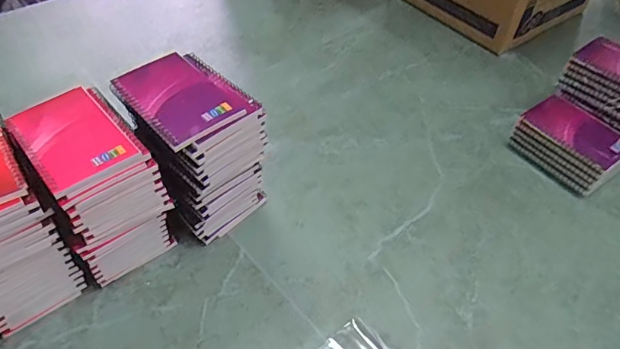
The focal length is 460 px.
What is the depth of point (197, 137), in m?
0.47
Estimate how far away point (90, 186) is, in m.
0.44
